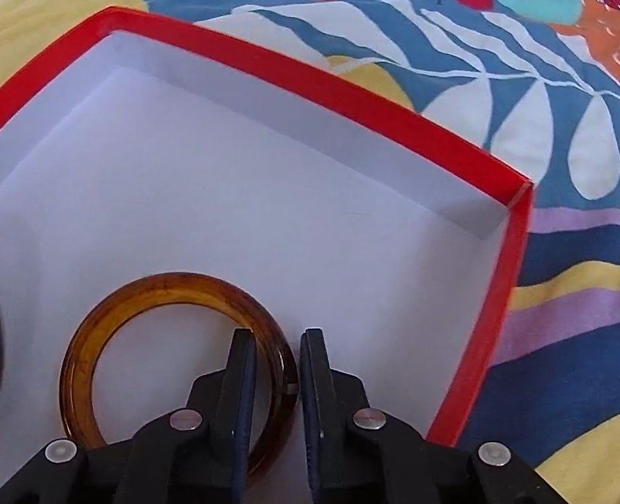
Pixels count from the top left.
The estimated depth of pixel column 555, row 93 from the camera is 21.3cm.
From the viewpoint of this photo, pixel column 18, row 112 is 14.5cm away.
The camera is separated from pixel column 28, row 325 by 11.4cm.
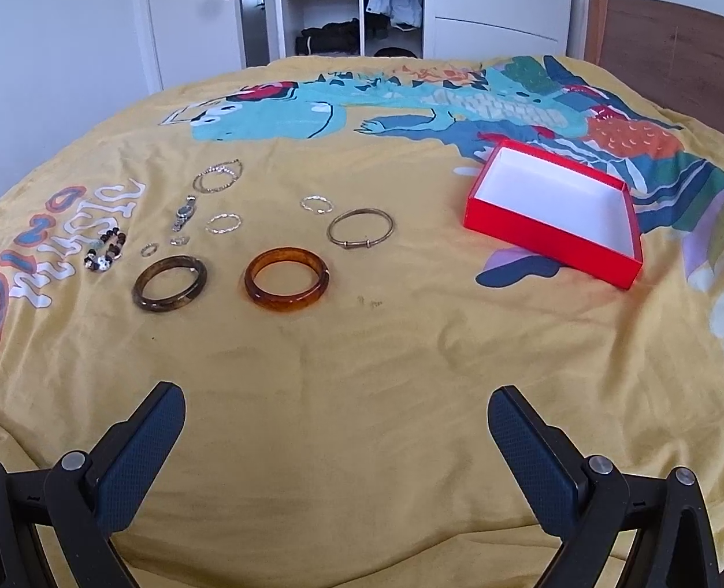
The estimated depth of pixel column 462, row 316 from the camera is 28.0cm.
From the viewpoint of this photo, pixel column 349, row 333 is 26.9cm away.
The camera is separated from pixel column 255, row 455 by 19.7cm.
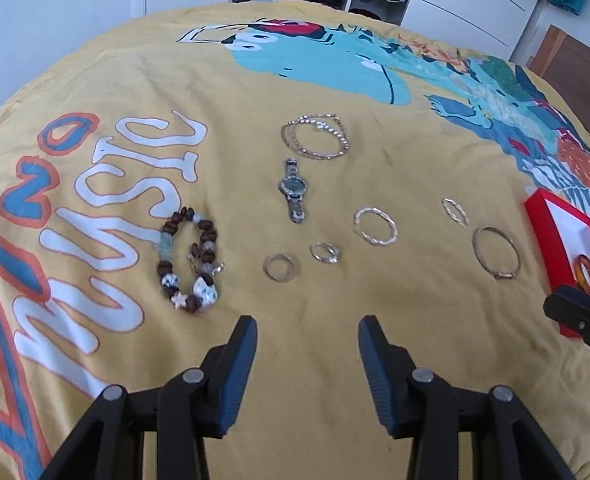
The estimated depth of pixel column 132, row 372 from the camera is 12.7cm.
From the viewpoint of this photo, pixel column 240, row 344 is 9.3cm away.
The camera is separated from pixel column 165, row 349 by 14.3cm.
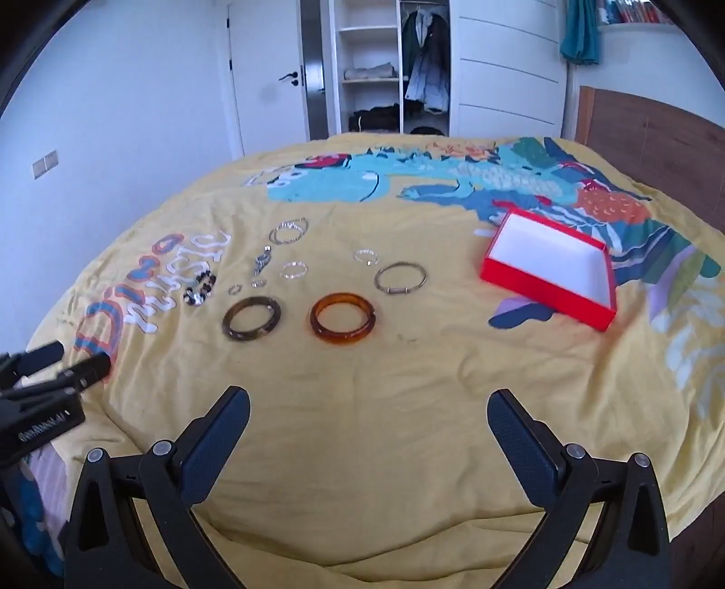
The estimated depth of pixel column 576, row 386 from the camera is 24.2cm.
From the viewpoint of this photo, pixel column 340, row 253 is 44.9cm away.
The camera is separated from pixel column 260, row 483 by 19.8cm.
